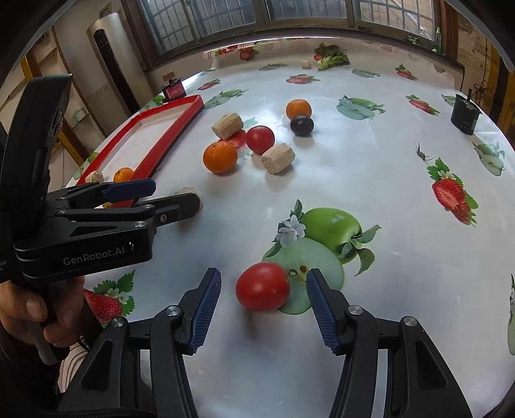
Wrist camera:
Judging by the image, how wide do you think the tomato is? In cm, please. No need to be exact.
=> 3cm
